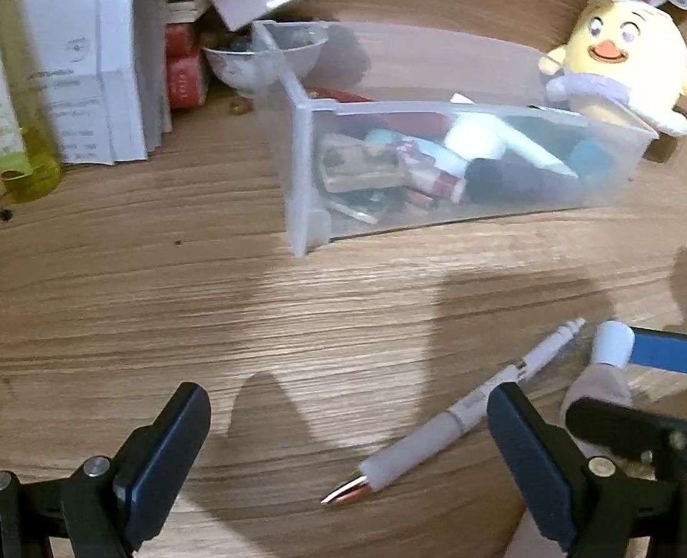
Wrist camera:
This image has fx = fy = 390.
> Give me the range from the camera to the point at <324, 222>. Use inches. Return JSON.
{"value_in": 7.0}
> In three-dimensional space, how far apart are the point at <336, 114> and the point at <295, 545> in inches? Return JSON.
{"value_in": 5.9}
> Roughly how far is the point at <155, 13> from the point at <501, 78> in the actual scene in inches? Return JSON.
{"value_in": 11.8}
